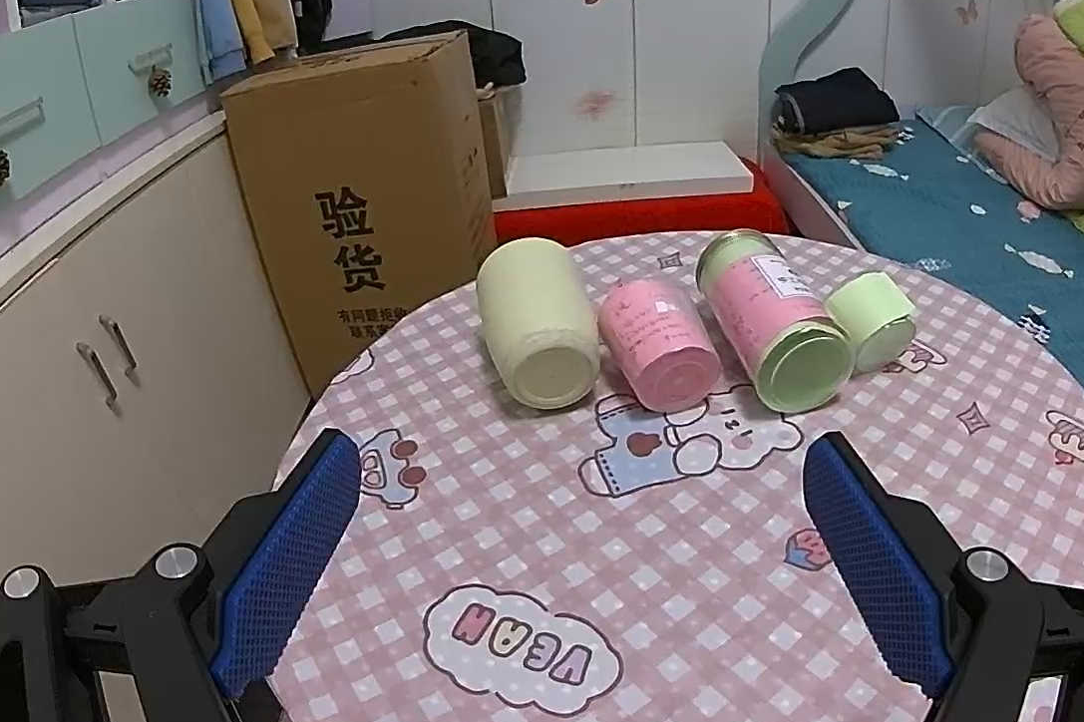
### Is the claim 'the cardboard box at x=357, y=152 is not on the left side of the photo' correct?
No.

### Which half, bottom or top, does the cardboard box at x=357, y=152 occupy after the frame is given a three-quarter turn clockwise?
Bottom.

